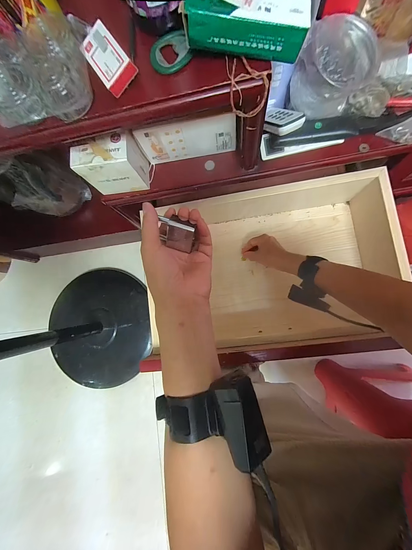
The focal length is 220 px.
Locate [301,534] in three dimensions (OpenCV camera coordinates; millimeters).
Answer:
(97, 262, 223)

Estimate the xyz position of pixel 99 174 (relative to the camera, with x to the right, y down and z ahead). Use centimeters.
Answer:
(-17.5, -16.5, 36.4)

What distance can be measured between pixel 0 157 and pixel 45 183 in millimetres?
89

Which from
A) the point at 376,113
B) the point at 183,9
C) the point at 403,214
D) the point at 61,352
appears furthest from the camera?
the point at 61,352

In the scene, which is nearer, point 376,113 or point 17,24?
point 17,24

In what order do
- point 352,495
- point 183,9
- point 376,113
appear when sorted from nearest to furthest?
point 183,9 → point 352,495 → point 376,113

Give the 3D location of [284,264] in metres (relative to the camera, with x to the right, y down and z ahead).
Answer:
(0.153, -0.020, 0.435)

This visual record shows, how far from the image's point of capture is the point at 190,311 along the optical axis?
21.2cm

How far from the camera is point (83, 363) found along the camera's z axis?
743 millimetres

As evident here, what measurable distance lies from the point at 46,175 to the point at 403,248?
2.619ft

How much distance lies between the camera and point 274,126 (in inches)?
13.28

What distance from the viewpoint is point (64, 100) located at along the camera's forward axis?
24.8 centimetres

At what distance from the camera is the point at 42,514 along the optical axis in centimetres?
79.9

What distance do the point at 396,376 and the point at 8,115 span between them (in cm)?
78.1

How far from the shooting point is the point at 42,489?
0.80 meters

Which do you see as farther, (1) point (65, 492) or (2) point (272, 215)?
(1) point (65, 492)

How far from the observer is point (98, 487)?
2.415 feet

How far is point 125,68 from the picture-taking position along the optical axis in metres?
0.24

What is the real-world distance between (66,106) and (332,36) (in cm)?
33.4

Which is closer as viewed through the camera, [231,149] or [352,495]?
[352,495]

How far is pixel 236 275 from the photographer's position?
22.93 inches

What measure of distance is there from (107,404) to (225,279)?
589 mm

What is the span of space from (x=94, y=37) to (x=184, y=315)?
0.32m
